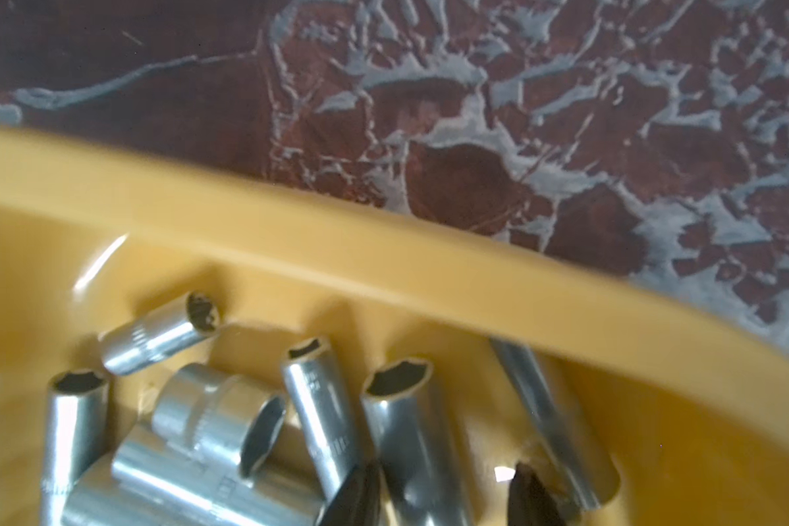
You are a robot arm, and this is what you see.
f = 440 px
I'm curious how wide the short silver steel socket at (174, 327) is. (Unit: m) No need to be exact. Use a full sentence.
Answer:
The short silver steel socket at (174, 327) has a width of 0.01 meters.
